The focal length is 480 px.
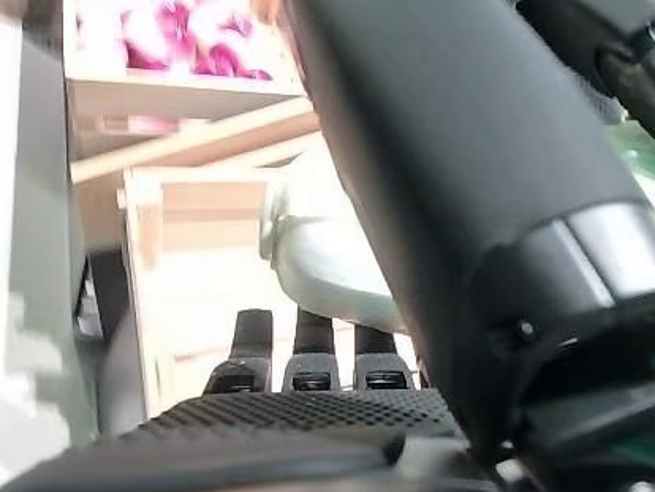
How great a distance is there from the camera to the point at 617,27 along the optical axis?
17.3 cm

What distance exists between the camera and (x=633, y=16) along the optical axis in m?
0.17

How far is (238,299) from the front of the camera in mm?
578

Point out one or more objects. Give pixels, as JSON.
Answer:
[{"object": "stalk", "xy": [333, 252]}]

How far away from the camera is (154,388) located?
0.39 m

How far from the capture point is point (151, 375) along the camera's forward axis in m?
0.39

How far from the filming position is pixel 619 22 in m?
0.17

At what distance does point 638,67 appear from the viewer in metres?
0.17
